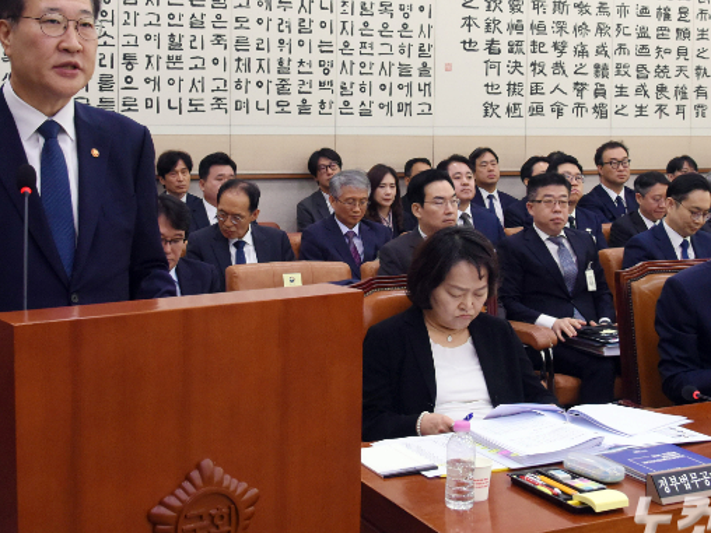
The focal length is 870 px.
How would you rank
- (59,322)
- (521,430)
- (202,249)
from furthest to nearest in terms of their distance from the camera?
(202,249), (521,430), (59,322)

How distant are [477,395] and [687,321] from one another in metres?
0.65

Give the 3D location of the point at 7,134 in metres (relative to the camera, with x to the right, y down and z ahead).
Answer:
(-0.52, -0.20, 1.29)

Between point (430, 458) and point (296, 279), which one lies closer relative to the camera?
point (430, 458)

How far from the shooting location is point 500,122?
6.09 m

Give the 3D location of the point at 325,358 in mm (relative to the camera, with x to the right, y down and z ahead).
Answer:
(-33, 102, 970)

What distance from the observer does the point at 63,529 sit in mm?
823

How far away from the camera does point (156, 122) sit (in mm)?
5130

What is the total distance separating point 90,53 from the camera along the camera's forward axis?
1.29 meters

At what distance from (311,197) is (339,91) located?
29.2 inches

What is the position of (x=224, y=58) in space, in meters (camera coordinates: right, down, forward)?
(-0.79, -1.25, 5.24)

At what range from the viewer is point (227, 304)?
887 mm

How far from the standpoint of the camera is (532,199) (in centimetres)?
403

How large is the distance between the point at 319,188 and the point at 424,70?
3.59 feet

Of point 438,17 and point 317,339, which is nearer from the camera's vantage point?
point 317,339

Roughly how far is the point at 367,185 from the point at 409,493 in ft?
10.7

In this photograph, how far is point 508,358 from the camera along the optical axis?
7.57ft

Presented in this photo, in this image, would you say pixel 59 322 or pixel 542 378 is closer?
pixel 59 322

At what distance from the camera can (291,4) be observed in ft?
17.7

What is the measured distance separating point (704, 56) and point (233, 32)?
3.69 meters

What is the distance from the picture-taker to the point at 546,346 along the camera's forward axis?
10.1 ft

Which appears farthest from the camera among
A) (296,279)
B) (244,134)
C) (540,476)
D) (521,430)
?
(244,134)

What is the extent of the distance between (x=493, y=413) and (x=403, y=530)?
0.58 metres
